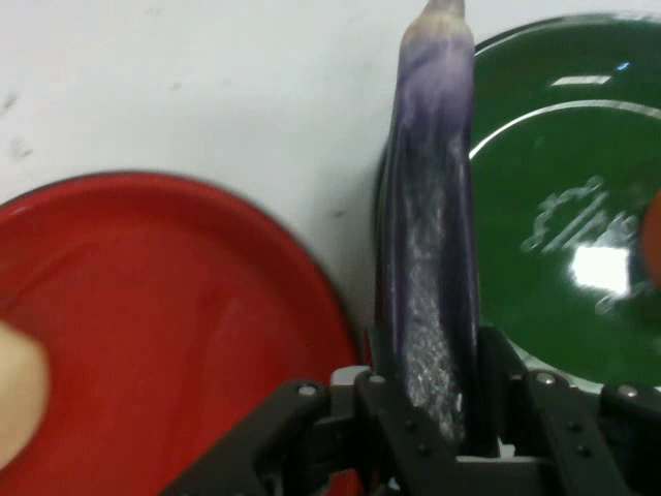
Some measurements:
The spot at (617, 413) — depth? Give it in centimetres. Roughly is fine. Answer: 13cm
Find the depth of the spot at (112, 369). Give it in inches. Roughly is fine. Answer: 12in
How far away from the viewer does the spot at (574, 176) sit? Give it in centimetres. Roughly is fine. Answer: 31cm
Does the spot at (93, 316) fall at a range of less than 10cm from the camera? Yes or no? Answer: no
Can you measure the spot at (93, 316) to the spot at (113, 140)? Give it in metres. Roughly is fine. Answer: 0.10m
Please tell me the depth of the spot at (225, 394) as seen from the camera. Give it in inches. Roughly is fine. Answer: 12in
